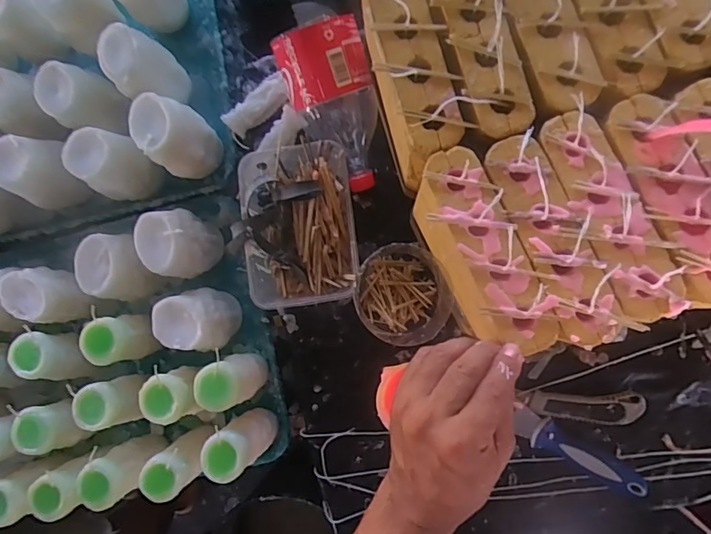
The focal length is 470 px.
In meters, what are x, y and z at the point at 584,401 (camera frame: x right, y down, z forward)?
(0.253, 0.148, 0.521)

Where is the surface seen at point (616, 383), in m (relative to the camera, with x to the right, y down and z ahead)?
(0.296, 0.132, 0.534)

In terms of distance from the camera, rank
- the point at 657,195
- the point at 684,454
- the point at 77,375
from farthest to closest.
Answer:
the point at 77,375 → the point at 684,454 → the point at 657,195

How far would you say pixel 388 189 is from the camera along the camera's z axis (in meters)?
0.573

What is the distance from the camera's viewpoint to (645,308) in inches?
13.32

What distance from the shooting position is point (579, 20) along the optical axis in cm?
35.3

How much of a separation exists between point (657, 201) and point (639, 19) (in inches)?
5.39

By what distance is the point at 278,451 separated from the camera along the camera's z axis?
1.955ft

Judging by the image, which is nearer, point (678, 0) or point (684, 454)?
point (678, 0)

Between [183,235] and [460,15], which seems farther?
[183,235]

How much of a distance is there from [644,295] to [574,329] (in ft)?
0.179

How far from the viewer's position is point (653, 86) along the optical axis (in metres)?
0.349

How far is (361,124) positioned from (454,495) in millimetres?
399

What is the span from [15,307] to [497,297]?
54.8 centimetres

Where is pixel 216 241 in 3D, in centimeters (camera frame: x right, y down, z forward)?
(-18.1, -3.4, 61.2)

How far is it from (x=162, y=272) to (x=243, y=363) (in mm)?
138

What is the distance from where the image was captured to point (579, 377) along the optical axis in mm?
532

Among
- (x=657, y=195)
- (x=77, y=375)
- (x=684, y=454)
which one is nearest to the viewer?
(x=657, y=195)

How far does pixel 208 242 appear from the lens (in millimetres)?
594

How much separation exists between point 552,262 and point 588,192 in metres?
0.059

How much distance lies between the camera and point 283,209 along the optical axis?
52.8 cm

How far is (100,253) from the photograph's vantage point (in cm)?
54.2

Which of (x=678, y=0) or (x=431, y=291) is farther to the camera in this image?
(x=431, y=291)
